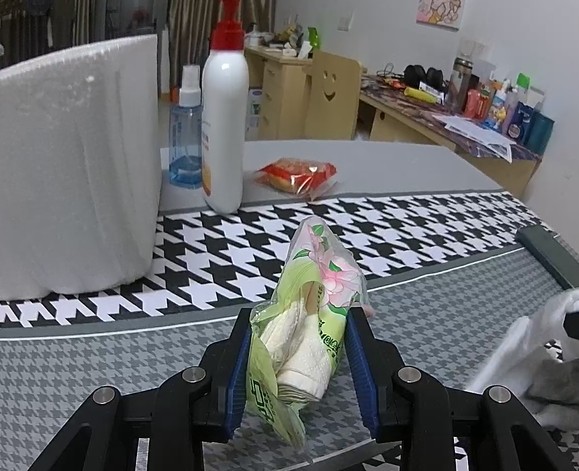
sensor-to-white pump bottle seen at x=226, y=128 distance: 236 mm.
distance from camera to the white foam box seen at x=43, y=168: 123 mm.
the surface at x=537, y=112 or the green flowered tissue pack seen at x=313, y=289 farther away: The surface at x=537, y=112.
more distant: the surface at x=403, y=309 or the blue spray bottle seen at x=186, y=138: The blue spray bottle seen at x=186, y=138.
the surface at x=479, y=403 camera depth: 65 mm.
